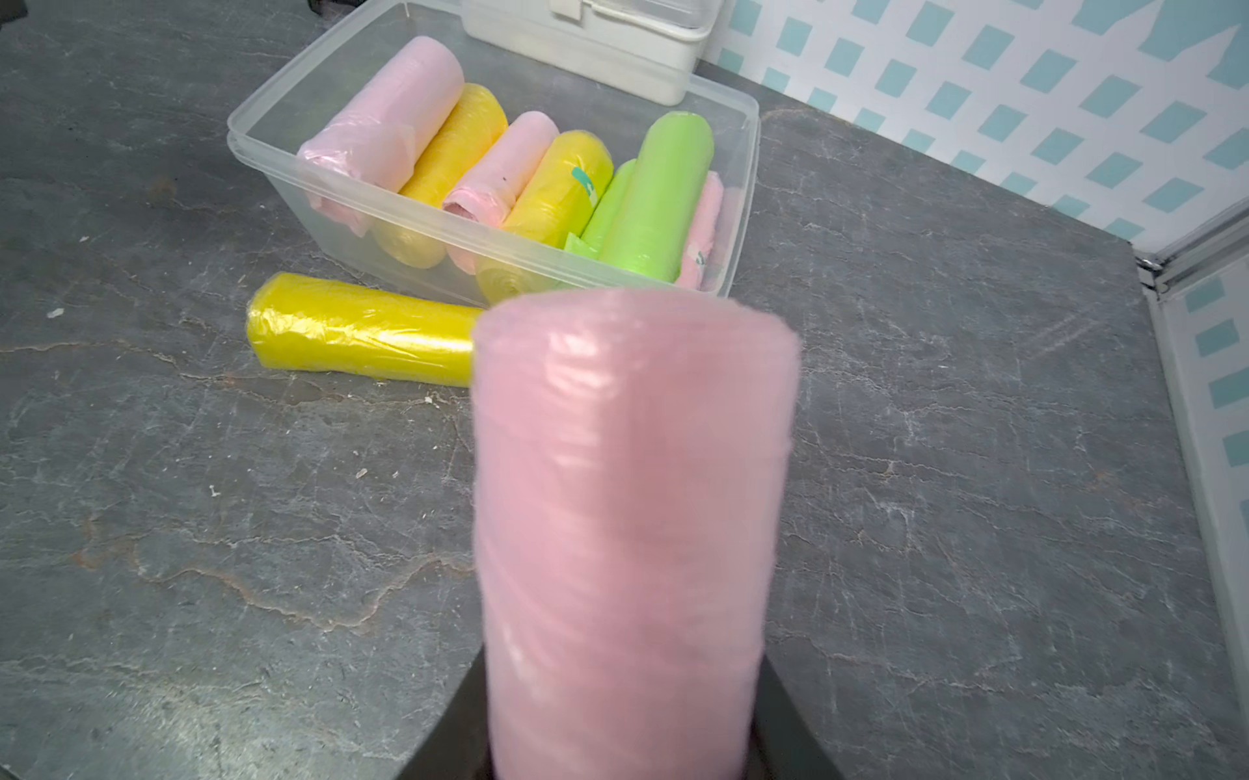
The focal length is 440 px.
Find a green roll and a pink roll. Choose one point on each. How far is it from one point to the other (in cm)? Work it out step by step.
Green roll: pixel (644, 245), depth ≈ 25.5 cm
Pink roll: pixel (371, 144), depth ≈ 26.1 cm
Gap in the image plane ≈ 17.3 cm
Depth gap = 26.1 - 25.5 = 0.6 cm
Straight-line distance = sqrt(gap in the image plane^2 + depth gap^2) = sqrt(17.3^2 + 0.6^2) = 17.3 cm
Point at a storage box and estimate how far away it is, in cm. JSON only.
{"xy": [280, 117], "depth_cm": 26.0}
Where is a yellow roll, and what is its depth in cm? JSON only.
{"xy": [318, 326], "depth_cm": 25.1}
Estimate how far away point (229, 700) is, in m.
0.206
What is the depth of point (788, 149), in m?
0.471
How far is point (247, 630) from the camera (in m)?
0.219
